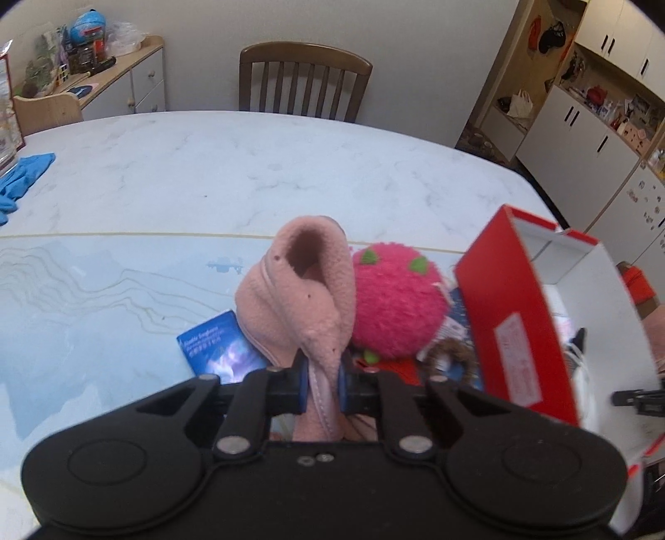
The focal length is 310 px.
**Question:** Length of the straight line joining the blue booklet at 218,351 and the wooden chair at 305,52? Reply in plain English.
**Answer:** roughly 995 mm

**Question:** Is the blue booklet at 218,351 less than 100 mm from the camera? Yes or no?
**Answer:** no

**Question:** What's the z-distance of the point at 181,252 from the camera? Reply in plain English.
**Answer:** That's 280 mm.

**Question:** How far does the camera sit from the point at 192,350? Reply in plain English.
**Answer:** It's roughly 202 mm from the lens.

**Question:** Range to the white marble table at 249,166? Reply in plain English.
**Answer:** Looks like 375 mm.

